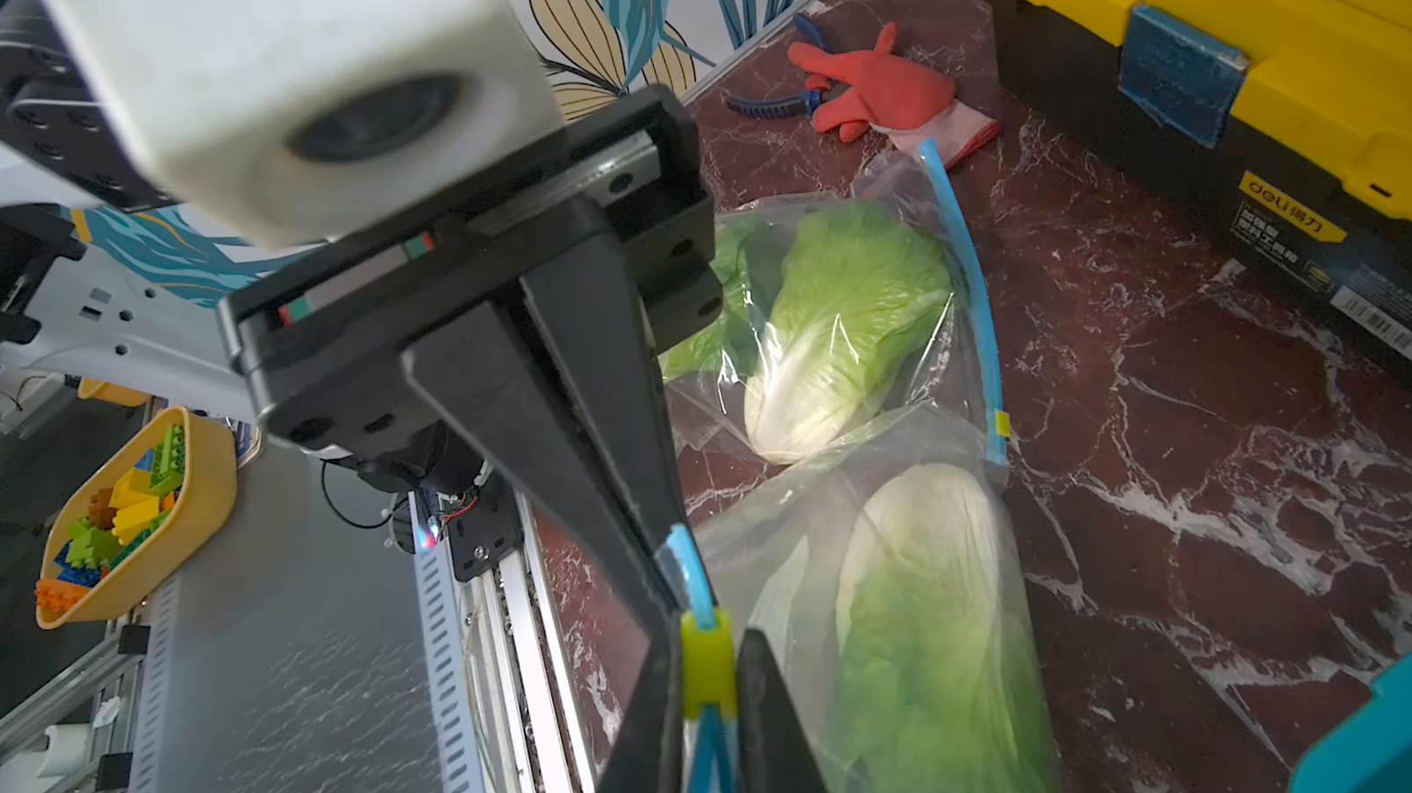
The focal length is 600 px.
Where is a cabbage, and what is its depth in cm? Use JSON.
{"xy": [865, 295], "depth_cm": 39.2}
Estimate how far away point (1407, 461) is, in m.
0.317
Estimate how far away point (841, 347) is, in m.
0.389
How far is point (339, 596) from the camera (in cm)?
59.4
